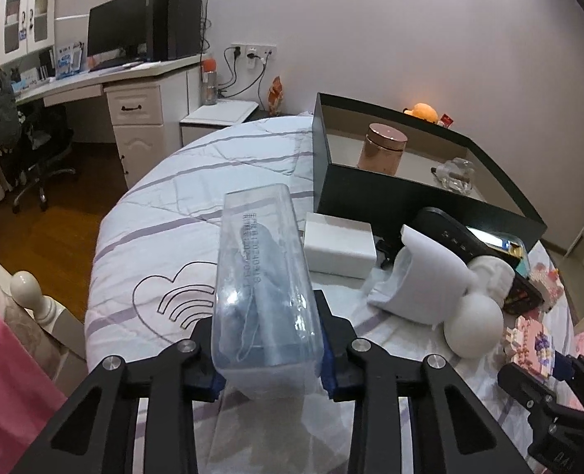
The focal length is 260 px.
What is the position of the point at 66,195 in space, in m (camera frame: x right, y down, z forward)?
(-1.447, -0.268, 1.154)

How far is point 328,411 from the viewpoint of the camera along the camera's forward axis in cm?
10.3

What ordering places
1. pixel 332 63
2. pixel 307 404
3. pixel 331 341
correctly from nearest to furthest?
pixel 331 341 → pixel 307 404 → pixel 332 63

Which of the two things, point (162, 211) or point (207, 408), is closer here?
point (207, 408)

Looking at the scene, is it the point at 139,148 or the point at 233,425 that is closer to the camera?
the point at 233,425

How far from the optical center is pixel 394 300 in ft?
0.463

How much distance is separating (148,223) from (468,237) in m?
0.235

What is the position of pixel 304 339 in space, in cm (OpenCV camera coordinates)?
(0.4, 2.9, 6.9)

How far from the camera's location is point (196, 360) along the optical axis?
0.071 metres

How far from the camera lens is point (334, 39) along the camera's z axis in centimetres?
101.3

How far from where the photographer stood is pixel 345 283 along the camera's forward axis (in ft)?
0.537

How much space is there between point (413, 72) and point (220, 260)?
150.2 cm

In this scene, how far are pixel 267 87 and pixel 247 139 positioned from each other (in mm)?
1172

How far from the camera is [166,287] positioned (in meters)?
0.138

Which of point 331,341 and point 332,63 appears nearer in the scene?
point 331,341

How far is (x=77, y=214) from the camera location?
1070mm

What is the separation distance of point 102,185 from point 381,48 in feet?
6.016

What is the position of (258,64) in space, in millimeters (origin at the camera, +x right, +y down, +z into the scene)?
(-163, -932, 1138)

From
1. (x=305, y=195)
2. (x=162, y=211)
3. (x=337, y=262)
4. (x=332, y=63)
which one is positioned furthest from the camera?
(x=332, y=63)

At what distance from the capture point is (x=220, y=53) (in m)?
1.097

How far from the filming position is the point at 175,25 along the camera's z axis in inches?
29.81

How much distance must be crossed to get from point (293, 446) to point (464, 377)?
0.116 metres

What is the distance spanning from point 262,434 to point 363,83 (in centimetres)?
146.8
